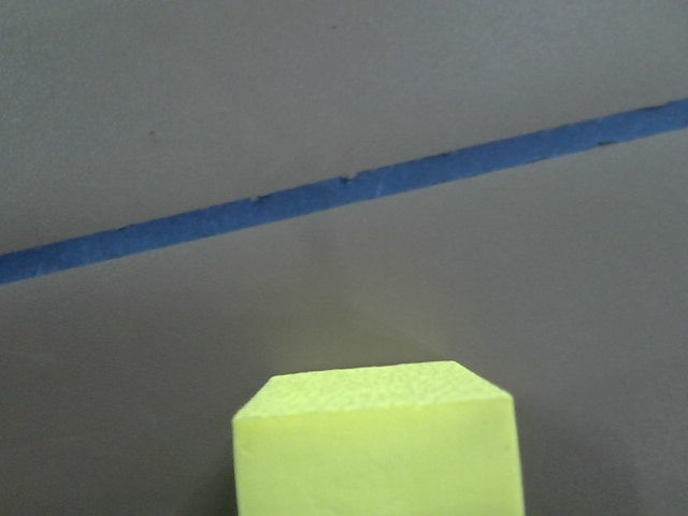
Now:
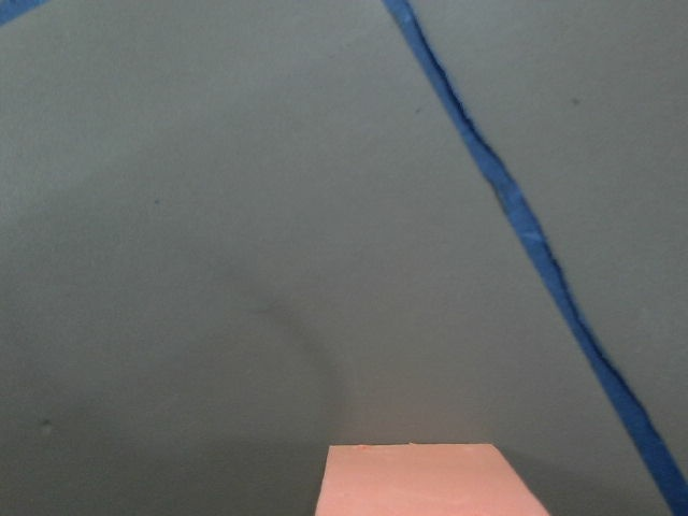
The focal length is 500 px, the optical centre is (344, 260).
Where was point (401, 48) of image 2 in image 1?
out of view
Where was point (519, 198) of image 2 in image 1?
out of view
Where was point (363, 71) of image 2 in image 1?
out of view
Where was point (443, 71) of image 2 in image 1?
out of view
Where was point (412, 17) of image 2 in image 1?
out of view
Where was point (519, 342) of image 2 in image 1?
out of view
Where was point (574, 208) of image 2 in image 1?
out of view
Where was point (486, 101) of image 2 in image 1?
out of view
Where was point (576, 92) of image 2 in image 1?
out of view
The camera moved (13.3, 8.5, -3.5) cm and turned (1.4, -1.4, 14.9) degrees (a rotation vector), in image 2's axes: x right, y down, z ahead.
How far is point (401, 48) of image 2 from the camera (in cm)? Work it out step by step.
Match in image 1: out of view, so can't triangulate
Estimated depth ≈ 19.5 cm
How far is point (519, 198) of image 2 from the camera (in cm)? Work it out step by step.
Match in image 1: out of view, so can't triangulate
Estimated depth ≈ 18.9 cm
